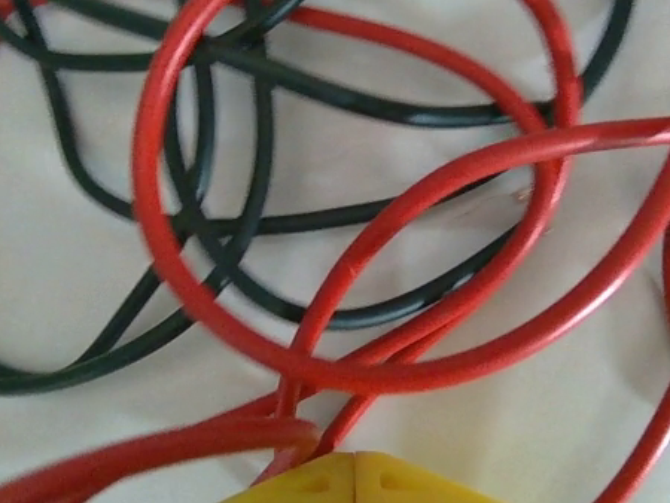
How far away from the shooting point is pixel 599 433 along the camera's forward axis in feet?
0.289

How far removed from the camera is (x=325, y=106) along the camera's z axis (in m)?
0.102

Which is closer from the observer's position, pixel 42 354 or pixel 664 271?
pixel 664 271

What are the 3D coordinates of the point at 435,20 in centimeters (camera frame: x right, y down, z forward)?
(1.7, -3.8, 9.8)

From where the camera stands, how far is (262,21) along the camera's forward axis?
0.326 feet

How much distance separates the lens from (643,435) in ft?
0.280

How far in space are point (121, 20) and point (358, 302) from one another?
63 mm

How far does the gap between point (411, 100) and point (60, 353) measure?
80 millimetres

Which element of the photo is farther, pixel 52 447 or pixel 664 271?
pixel 52 447

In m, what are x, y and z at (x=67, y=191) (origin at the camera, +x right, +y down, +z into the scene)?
(-0.051, -0.011, 0.112)

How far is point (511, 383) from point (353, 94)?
52 millimetres

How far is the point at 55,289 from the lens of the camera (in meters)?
0.112

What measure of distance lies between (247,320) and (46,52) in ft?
0.205

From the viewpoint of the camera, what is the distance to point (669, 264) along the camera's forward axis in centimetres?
8.7

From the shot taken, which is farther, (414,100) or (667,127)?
(414,100)

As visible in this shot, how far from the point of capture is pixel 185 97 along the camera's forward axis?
108 millimetres

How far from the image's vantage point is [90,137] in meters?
0.112

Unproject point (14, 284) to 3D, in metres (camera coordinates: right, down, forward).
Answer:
(-0.062, 0.007, 0.114)

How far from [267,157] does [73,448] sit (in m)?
0.066

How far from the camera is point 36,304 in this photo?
113 mm
